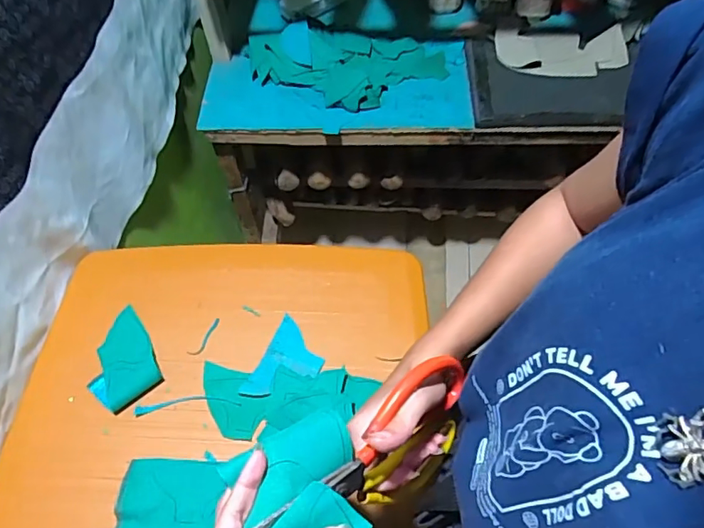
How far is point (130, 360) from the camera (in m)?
0.610
